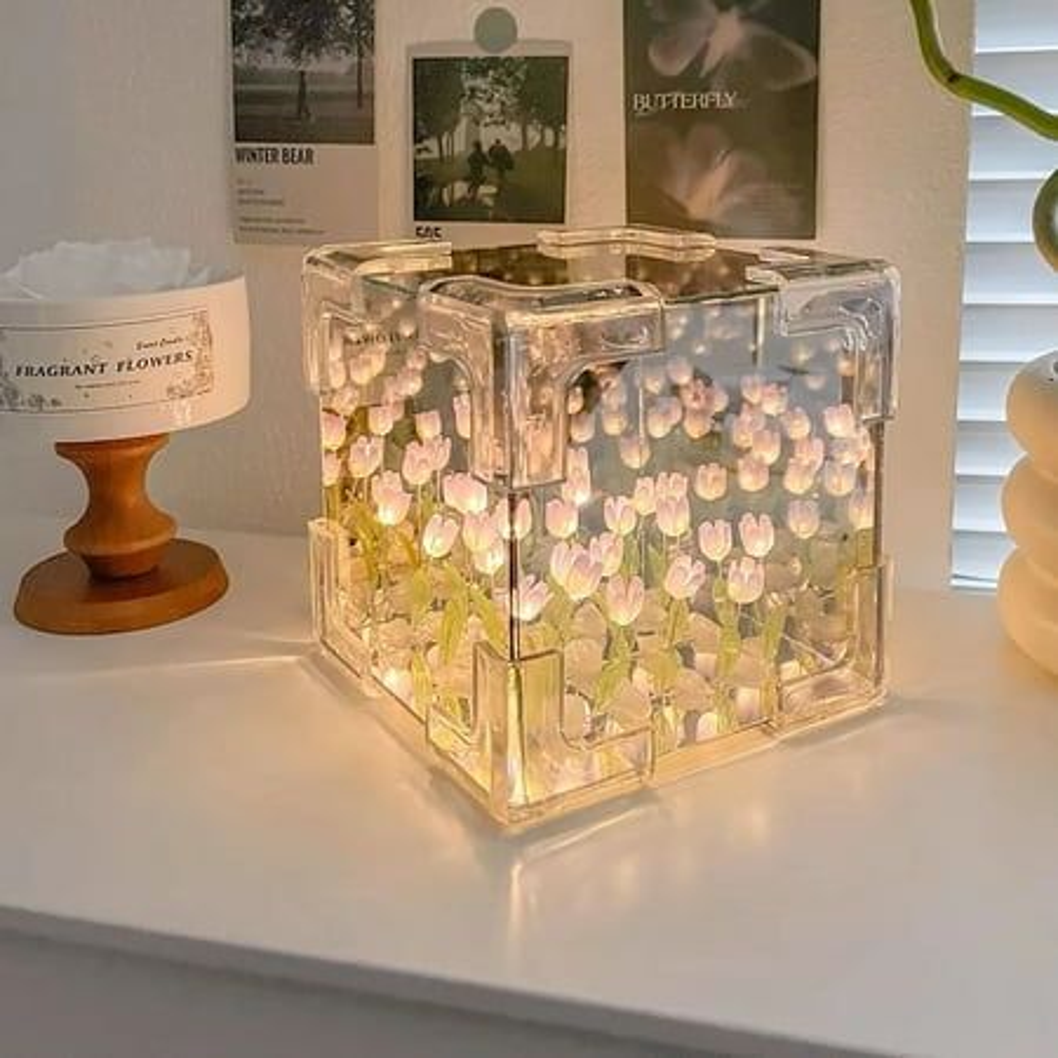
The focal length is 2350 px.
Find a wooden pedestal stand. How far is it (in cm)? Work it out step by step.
Position in the image: (118, 553)
Edges: (99, 633), (144, 438)
Apparent size = √((144 - 99)² + (633 - 438)²) = 200 px
Real size ≈ 6.2 cm
Distance from the camera = focal length × real size / apparent size = 2350 × 6.2 / 200 = 72.8 cm
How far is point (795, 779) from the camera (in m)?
0.627
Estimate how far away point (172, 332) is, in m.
0.701
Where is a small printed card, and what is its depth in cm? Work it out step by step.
Position in the image: (487, 142)
Edges: (476, 243), (501, 55)
Apparent size = √((501 - 476)² + (243 - 55)²) = 190 px
Real size ≈ 6.1 cm
Distance from the camera = focal length × real size / apparent size = 2350 × 6.1 / 190 = 75.4 cm
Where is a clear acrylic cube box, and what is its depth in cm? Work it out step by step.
Position in the image: (600, 497)
Edges: (323, 469), (878, 530)
Apparent size = √((878 - 323)² + (530 - 469)²) = 558 px
Real size ≈ 15.5 cm
Distance from the camera = focal length × real size / apparent size = 2350 × 15.5 / 558 = 65.3 cm
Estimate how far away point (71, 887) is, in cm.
57.7
